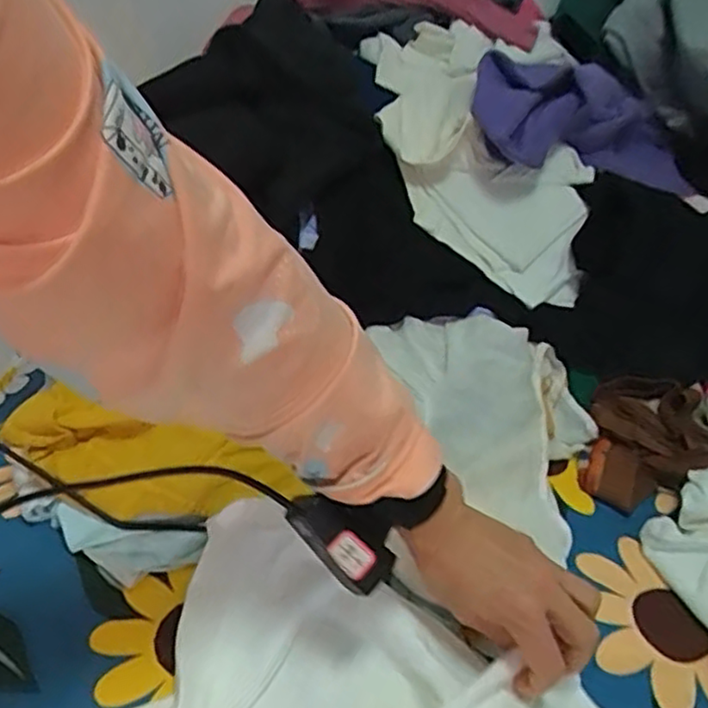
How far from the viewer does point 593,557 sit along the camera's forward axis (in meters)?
0.59

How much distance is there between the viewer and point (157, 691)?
0.46 metres

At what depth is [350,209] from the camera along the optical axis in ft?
2.16

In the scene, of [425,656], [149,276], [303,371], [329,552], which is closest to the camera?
[149,276]

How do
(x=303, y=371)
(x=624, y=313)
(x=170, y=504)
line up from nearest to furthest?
(x=303, y=371), (x=170, y=504), (x=624, y=313)

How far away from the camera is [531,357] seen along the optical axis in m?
0.68

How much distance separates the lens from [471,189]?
2.511ft

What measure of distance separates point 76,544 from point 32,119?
44.0 centimetres

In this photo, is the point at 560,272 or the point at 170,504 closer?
the point at 170,504

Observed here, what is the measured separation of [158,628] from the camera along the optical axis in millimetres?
505

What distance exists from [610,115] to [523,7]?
1.063 ft

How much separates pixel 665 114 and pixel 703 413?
0.42 meters

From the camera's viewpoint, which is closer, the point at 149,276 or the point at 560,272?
the point at 149,276

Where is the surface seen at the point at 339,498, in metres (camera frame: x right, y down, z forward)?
(-0.008, 0.084, 0.392)

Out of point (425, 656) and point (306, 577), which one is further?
point (306, 577)

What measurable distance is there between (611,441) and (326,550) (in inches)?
15.73

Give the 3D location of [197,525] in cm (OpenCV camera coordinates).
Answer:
(-12.9, 14.2, 55.6)

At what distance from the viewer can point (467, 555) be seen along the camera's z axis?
1.389 ft

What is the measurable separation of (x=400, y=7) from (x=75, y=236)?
79.4 centimetres

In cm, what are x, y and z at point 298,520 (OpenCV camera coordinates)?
(-3.4, 10.1, 40.8)

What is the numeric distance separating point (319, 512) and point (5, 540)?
12.61 inches

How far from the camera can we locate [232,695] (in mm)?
458

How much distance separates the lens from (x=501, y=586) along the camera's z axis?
41.8 centimetres
